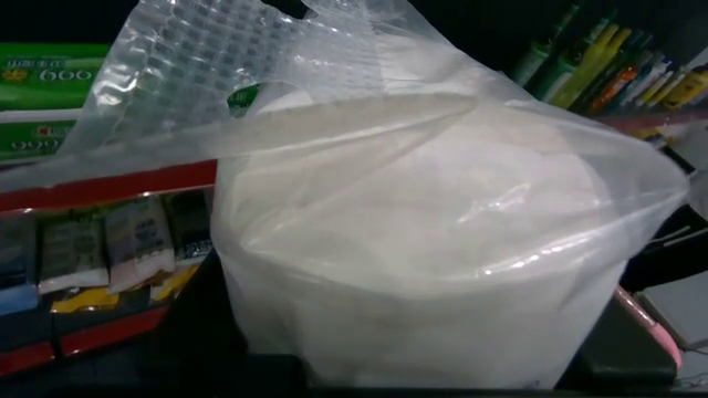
Estimate the real-world distance between pixel [81, 263] and pixel [570, 67]. (Unit: centimeters) Roughly is fine. Answer in JSON.
=> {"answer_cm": 98}
What's the length of the vector from pixel [45, 155] to pixel [693, 72] in centimeters? Roughly is fine. Answer in JSON.
=> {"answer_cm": 156}
How far away from the viewer does pixel [81, 263] sit in centimeters? Roughly is fine. Answer in JSON.
=> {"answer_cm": 64}
How far away does pixel [55, 264] sit from the point where this was shot in centimeters? Roughly is fine. Answer in JSON.
=> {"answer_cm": 63}
What's the z-distance of pixel [570, 67] from the camera in centimeters? Roughly is fine. Answer in JSON.
=> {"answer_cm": 71}
